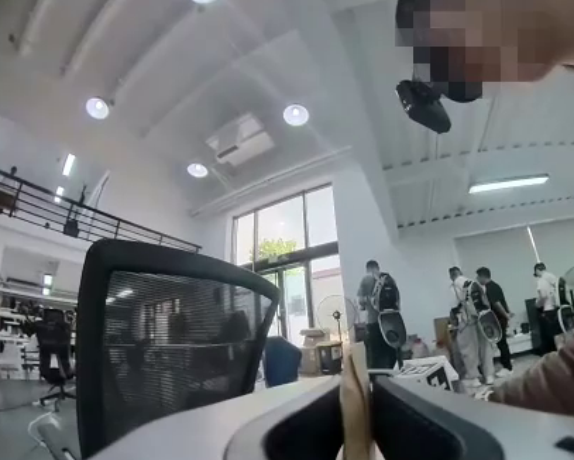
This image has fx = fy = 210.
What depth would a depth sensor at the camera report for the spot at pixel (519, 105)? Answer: 1.22 m.
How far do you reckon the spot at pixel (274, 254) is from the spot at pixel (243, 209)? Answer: 2.02 m.
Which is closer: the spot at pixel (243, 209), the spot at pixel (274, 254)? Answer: The spot at pixel (274, 254).
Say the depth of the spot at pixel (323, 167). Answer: 5.60 m.
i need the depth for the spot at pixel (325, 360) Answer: 3.40 m.
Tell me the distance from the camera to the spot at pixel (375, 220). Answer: 4.40 m.
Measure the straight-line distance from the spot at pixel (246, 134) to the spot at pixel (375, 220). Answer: 3.73 m.
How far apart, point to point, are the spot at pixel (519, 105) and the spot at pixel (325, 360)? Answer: 4.64 m.
